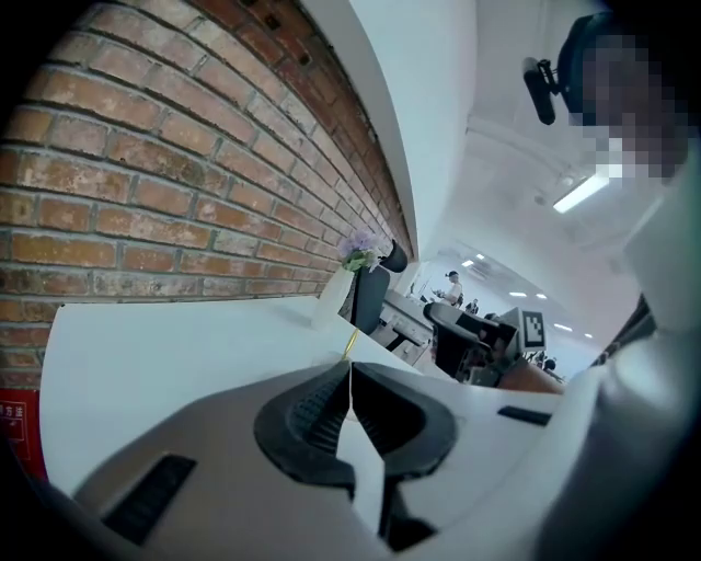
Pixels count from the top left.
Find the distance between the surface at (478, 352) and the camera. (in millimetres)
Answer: 202
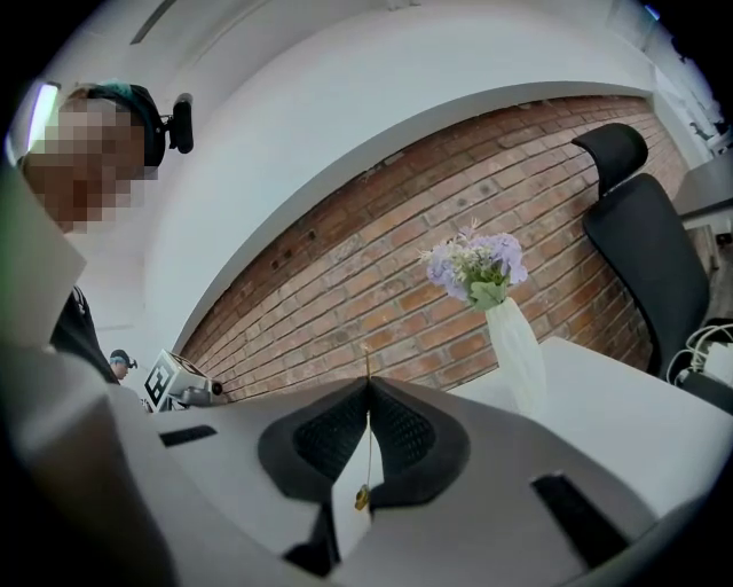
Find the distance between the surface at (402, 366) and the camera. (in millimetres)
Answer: 480
